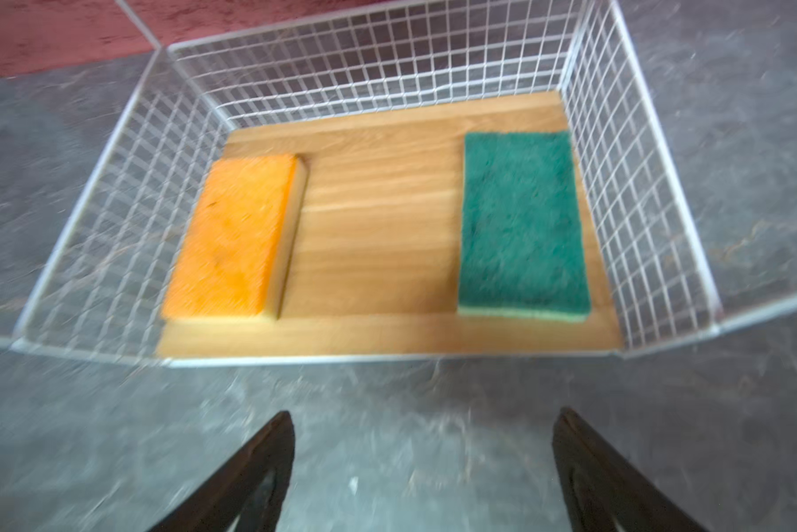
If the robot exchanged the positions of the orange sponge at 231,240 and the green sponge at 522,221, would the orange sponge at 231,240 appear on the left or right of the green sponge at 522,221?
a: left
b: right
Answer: b
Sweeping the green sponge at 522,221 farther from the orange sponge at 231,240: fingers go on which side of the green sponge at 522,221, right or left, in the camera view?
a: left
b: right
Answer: a
